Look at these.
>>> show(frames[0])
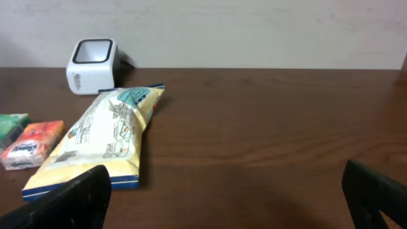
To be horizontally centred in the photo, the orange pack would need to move right.
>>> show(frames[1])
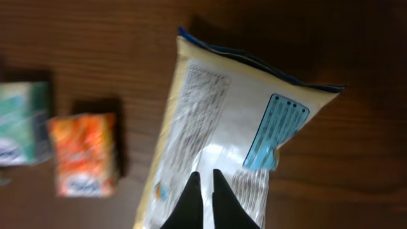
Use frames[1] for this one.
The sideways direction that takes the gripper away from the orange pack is right.
